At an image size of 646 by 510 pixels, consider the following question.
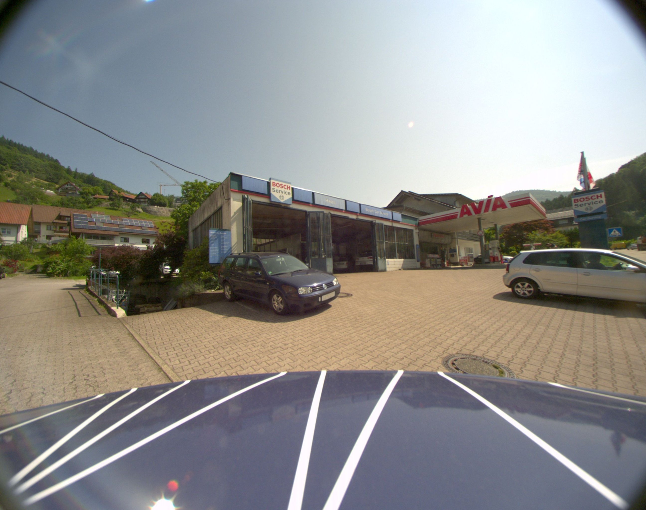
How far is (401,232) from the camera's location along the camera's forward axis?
22.3 m

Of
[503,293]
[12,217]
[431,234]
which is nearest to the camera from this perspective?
[503,293]

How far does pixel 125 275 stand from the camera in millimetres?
15189

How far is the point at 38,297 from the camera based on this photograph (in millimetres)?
10663

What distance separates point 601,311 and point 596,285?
83cm

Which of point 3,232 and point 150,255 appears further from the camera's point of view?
point 3,232

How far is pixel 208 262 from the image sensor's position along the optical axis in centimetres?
1029

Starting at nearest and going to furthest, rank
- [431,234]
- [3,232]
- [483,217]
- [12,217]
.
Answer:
[483,217], [431,234], [3,232], [12,217]

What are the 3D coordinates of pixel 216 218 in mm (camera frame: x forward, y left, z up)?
(12117, 5735, 2093)

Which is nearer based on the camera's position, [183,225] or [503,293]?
[503,293]

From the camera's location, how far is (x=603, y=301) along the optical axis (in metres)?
5.44

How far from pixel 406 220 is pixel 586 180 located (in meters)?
10.8

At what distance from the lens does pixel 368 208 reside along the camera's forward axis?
53.7 feet

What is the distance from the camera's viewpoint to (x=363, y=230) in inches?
841

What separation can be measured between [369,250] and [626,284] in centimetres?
2029

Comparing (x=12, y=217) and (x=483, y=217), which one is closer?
(x=483, y=217)

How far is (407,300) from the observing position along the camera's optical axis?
7226mm

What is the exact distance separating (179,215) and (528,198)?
150 ft

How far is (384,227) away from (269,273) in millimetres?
12861

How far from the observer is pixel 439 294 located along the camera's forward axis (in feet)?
26.5

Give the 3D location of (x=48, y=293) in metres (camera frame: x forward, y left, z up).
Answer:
(12.10, 14.72, -1.95)

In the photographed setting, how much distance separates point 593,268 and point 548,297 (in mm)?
1479

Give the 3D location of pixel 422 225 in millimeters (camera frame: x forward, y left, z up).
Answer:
(20791, -8974, 2961)
